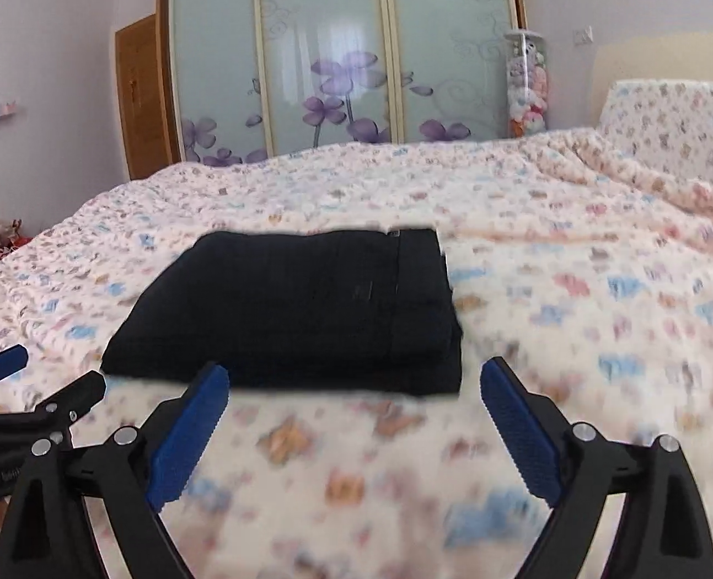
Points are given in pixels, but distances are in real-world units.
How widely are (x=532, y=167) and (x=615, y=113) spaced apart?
37.9 cm

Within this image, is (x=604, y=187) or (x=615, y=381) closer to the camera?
(x=615, y=381)

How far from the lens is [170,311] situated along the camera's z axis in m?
0.28

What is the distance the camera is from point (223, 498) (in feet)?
0.51

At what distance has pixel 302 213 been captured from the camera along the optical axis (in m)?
0.55

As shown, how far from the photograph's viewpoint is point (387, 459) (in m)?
0.18

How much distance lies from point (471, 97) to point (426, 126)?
1.164ft

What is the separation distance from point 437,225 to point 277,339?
1.063 feet

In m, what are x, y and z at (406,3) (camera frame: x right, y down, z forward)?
(0.311, -1.751, 1.530)

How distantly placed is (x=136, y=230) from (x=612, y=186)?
3.389 feet

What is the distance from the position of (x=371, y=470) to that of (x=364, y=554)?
0.05m

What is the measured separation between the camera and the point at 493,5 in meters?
1.47

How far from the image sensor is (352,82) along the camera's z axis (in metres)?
1.83

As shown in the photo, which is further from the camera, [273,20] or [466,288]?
[273,20]

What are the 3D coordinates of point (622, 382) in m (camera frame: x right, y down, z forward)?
(0.190, 0.070, 0.183)

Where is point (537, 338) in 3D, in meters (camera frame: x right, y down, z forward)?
(0.143, 0.041, 0.241)

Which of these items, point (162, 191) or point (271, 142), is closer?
point (162, 191)

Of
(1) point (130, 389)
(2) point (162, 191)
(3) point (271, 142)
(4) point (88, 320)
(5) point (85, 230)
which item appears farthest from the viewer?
(3) point (271, 142)

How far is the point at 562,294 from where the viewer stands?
29.2 cm

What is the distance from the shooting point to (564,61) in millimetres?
1228

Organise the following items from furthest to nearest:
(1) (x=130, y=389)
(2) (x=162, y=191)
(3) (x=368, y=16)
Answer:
(3) (x=368, y=16), (2) (x=162, y=191), (1) (x=130, y=389)

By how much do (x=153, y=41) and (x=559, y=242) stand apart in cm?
342.6

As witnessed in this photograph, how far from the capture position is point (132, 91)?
7.563ft
